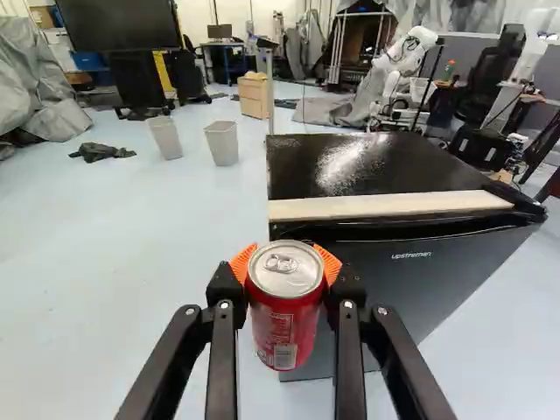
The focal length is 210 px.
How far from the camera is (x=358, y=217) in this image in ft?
1.121

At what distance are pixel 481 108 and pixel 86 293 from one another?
336.6cm

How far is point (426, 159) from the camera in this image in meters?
0.503

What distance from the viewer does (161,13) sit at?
100.78 inches

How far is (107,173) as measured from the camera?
206.4 cm

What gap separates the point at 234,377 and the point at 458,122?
335.9cm

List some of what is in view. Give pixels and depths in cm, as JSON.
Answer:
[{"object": "large dark screen", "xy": [115, 24], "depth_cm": 257.2}, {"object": "black fridge", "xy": [408, 284], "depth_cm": 42.0}, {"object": "floor", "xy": [115, 262], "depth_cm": 123.0}, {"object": "dark crumpled cloth", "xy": [103, 151], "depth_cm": 229.2}, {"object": "pale strip", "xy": [385, 206], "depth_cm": 35.8}, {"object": "wooden cabinet", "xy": [255, 98], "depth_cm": 335.2}]

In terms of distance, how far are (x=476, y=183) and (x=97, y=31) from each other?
4298mm

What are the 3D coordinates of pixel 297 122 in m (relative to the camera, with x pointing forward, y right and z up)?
(3.390, 0.156, 1.555)

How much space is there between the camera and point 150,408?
0.078m

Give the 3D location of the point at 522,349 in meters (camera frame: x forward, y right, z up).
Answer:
(0.909, 1.069, -0.596)

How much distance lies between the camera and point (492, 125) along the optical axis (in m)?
1.447

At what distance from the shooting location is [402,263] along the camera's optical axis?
370mm

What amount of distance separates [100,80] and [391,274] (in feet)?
21.971

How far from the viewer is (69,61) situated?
340.6cm

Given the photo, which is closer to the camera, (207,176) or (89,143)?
(207,176)

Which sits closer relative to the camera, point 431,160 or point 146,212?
point 431,160

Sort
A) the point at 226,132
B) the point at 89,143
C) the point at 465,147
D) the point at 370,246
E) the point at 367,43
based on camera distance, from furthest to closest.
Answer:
1. the point at 367,43
2. the point at 89,143
3. the point at 226,132
4. the point at 465,147
5. the point at 370,246
